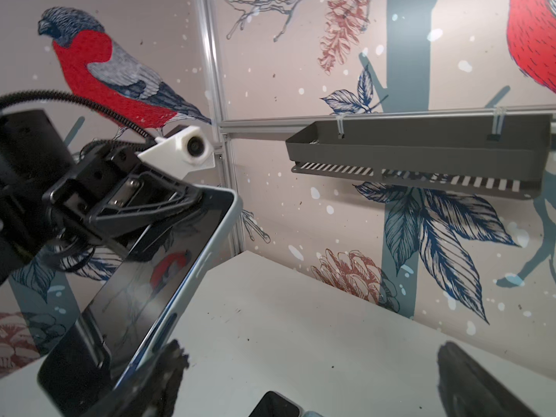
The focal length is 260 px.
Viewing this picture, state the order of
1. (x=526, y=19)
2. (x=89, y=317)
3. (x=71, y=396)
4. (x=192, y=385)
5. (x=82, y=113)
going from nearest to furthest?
(x=71, y=396), (x=89, y=317), (x=526, y=19), (x=192, y=385), (x=82, y=113)

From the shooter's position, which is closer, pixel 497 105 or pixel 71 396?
pixel 71 396

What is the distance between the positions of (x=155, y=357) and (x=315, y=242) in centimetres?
67.7

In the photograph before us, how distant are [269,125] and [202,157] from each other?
1.361 ft

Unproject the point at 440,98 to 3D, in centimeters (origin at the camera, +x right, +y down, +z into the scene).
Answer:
(29.9, -19.0, 44.2)

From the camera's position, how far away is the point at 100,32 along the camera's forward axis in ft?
2.140

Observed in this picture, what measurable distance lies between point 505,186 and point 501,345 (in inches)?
13.82

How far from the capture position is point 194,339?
1.975ft

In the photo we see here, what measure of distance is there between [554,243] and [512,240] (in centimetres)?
5.5

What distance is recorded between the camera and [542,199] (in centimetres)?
37.1

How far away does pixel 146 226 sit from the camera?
23.0cm

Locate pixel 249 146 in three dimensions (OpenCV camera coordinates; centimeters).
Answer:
(-8.3, -18.5, 83.9)

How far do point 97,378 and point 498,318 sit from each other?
614 millimetres

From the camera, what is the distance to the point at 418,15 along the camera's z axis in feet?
1.436

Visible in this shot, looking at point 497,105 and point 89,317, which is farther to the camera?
point 497,105

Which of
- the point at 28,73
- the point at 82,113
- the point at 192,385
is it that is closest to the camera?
the point at 192,385

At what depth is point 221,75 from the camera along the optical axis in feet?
2.721

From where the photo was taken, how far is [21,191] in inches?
10.01

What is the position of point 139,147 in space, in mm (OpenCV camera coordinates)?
(-135, -56, 277)

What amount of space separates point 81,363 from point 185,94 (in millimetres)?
763

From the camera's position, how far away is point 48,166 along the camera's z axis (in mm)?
263

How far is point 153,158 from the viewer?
0.281 meters

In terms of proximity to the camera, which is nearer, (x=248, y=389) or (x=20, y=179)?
(x=20, y=179)
